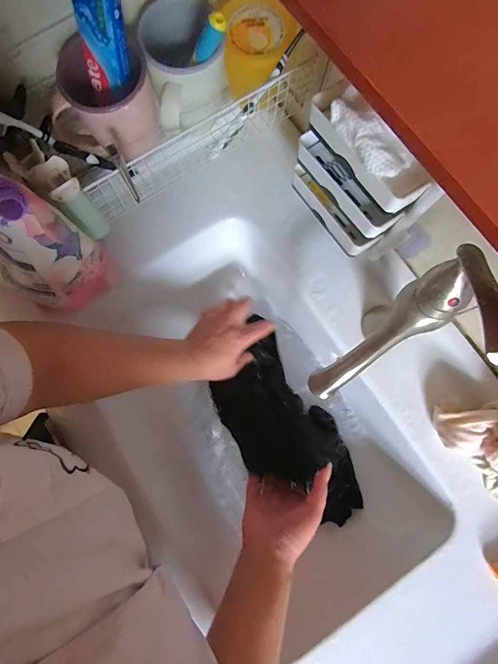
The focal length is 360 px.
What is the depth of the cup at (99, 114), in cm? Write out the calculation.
Edge pixels: (129, 40), (128, 161)
Physical span ≈ 12.2 cm
Span in pixels = √((129 - 128)² + (161 - 40)²) = 121 px
Depth = focal length · physical span / span in pixels = 360 · 12.2 / 121 = 36.3 cm
